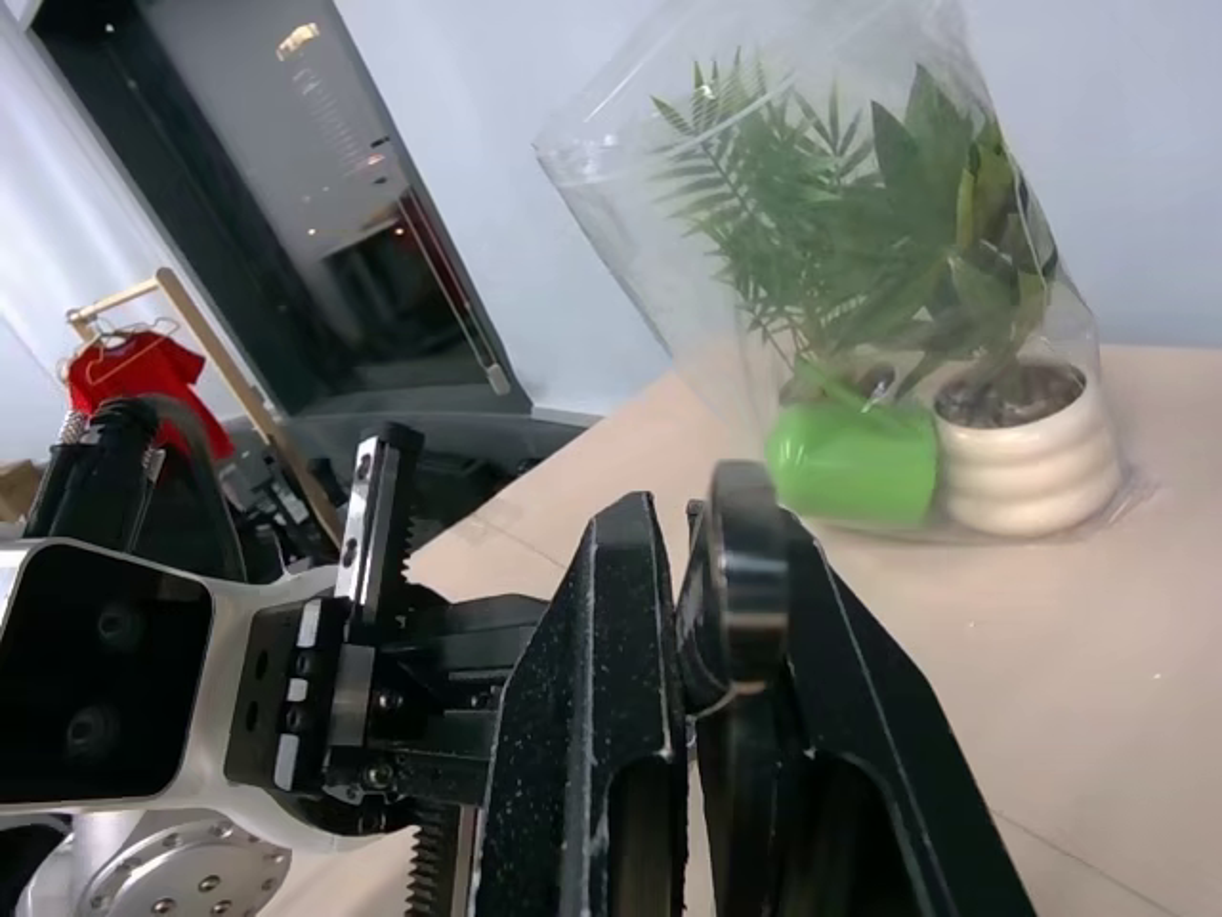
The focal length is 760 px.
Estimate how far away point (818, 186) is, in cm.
35.1
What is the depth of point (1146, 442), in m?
0.43
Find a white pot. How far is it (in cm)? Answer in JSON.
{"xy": [1037, 478], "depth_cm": 37.9}
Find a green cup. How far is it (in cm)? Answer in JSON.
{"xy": [846, 463], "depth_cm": 40.3}
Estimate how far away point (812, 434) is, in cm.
41.0
